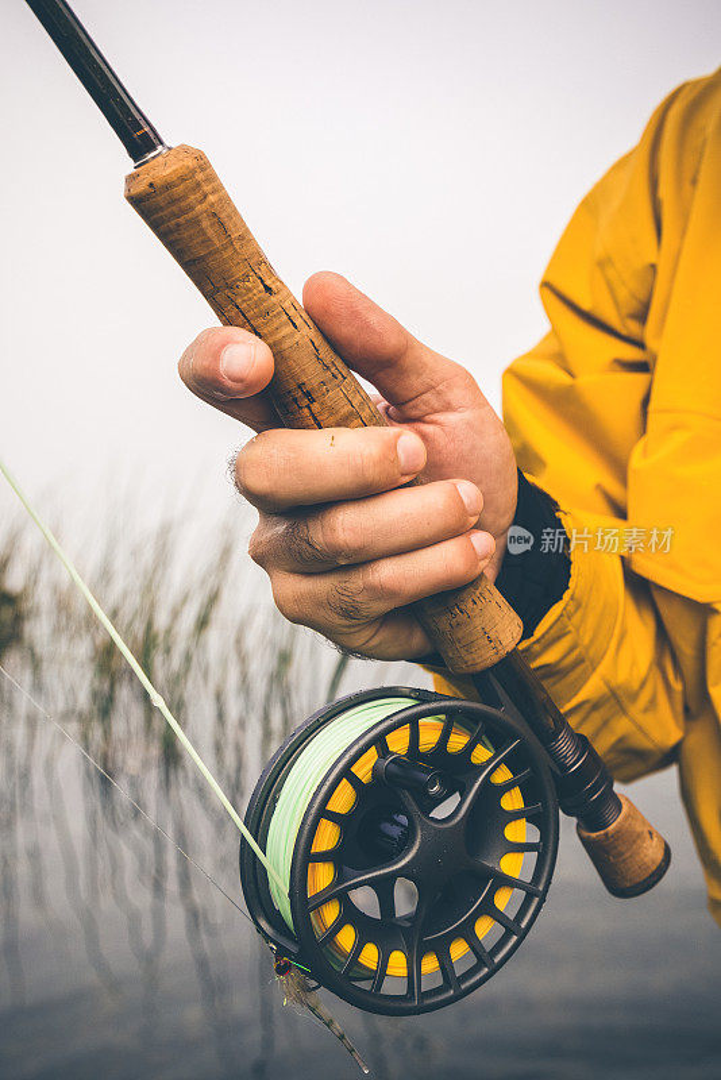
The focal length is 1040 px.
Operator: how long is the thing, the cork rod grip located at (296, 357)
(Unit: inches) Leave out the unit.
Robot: 6.8
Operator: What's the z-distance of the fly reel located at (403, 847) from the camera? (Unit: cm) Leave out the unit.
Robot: 31.5
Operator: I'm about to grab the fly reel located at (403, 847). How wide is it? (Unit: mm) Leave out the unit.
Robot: 98
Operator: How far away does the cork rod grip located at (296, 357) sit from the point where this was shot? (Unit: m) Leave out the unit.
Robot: 0.305
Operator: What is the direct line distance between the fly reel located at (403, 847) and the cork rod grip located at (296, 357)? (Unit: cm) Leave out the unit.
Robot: 15.0
